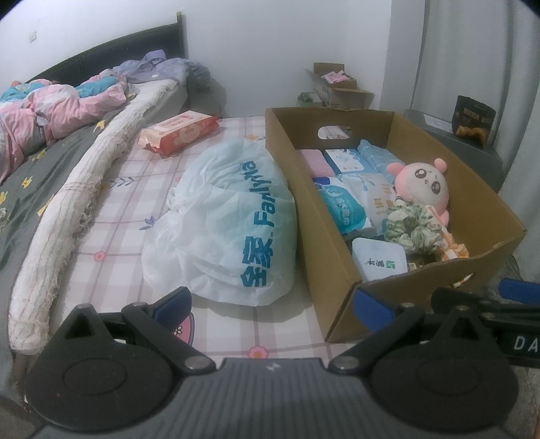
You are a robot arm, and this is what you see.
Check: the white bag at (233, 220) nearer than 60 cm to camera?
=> yes
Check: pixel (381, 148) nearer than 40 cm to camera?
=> no
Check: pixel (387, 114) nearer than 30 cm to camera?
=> no
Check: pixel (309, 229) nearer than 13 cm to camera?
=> no
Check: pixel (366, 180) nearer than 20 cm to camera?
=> no
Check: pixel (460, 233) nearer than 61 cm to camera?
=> yes
